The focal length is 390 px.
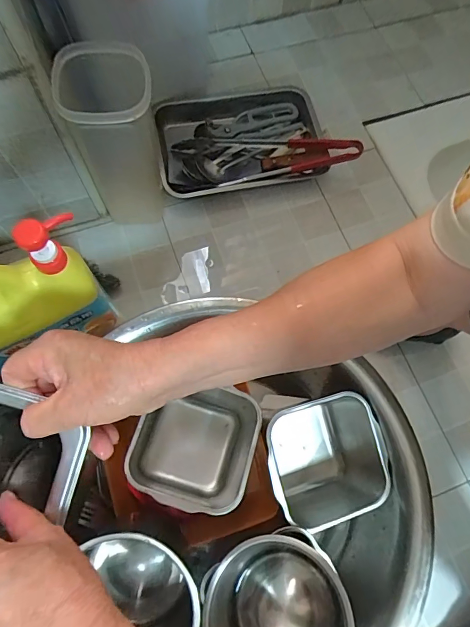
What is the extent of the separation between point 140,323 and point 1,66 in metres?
0.314

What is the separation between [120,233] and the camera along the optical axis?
72.0cm

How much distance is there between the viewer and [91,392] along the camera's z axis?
0.256 meters

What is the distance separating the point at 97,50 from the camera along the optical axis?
0.494 metres

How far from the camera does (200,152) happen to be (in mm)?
747

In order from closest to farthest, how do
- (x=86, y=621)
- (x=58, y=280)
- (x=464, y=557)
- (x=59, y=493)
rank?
(x=86, y=621) < (x=59, y=493) < (x=58, y=280) < (x=464, y=557)

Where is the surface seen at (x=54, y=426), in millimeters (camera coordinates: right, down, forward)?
(-118, 74, 259)

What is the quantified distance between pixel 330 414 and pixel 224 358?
34.7 centimetres

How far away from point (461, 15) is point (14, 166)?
1059 millimetres

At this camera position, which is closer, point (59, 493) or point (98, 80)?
point (59, 493)

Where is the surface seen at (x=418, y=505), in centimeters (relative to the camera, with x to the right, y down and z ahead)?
(20.9, 22.0, 45.1)

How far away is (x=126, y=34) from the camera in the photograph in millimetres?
709

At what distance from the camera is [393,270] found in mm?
303

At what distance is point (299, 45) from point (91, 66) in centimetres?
58.0

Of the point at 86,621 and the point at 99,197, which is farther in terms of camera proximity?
the point at 99,197

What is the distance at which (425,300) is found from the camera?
0.990 feet

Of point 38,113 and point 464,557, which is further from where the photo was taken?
point 464,557

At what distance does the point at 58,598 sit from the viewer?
0.209m

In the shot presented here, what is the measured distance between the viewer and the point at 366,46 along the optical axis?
2.942 ft

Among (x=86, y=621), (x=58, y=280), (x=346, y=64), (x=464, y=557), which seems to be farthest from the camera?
(x=346, y=64)

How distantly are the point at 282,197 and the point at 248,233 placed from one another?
0.092 meters

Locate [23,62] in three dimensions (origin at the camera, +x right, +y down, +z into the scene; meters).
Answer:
(-0.228, -0.270, 0.425)

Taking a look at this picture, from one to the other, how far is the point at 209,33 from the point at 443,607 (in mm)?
1117
